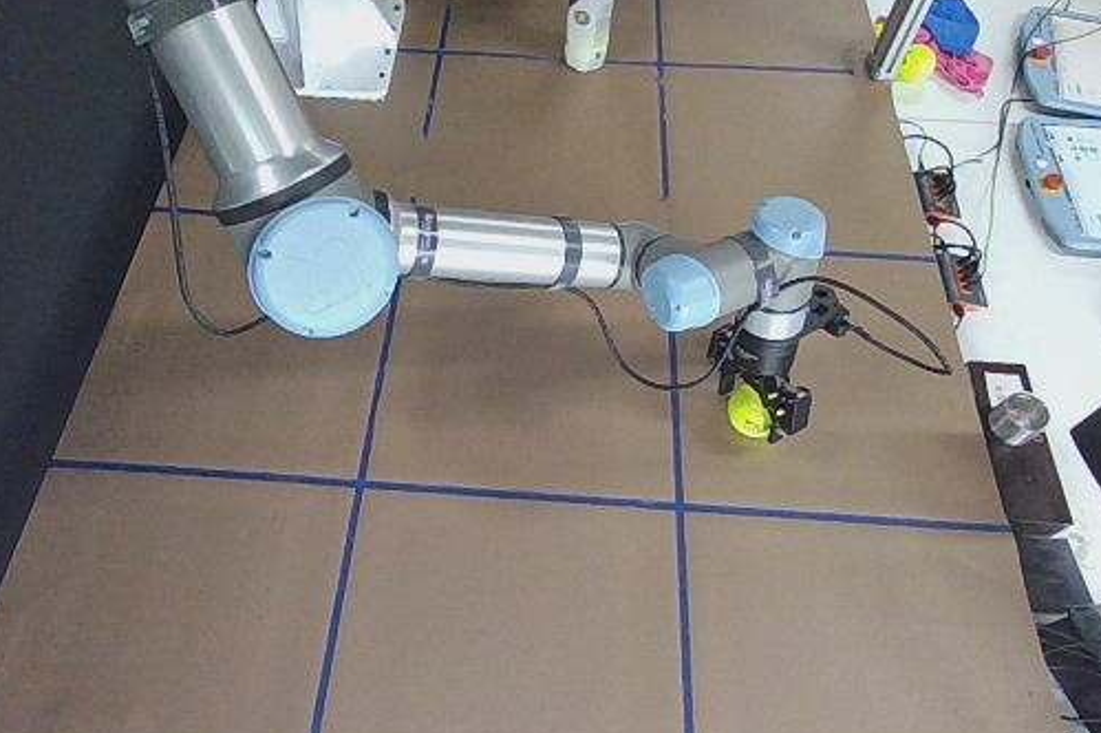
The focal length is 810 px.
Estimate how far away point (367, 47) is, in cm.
143.4
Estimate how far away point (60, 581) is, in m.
0.956
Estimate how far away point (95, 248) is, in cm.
129.0
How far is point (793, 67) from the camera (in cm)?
146.0
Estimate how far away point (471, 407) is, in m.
1.084
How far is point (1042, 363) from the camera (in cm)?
123.4
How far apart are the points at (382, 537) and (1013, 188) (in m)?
1.219
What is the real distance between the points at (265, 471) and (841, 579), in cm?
71.1
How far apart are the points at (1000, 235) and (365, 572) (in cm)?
115.0
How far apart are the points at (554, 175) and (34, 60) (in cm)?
74.6
